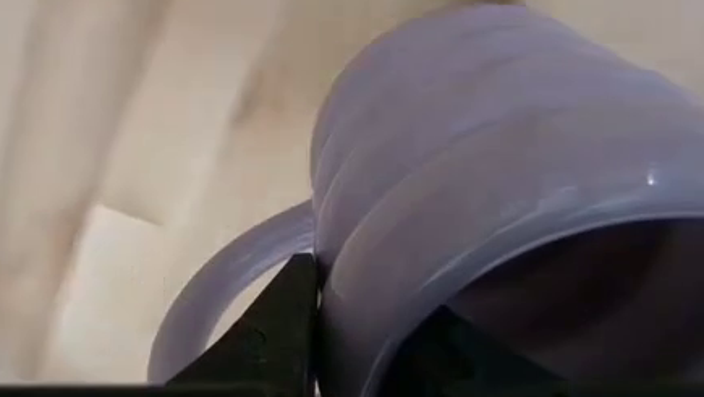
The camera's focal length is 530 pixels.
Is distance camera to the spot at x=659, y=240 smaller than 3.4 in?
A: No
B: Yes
A: No
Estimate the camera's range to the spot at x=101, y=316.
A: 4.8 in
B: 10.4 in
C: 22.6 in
B: 10.4 in
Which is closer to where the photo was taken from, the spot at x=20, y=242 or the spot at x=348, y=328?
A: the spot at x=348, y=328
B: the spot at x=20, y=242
A: the spot at x=348, y=328
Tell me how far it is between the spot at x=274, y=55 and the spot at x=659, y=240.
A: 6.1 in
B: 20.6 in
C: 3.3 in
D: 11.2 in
A: 6.1 in
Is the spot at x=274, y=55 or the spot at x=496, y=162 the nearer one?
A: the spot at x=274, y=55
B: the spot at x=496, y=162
B: the spot at x=496, y=162
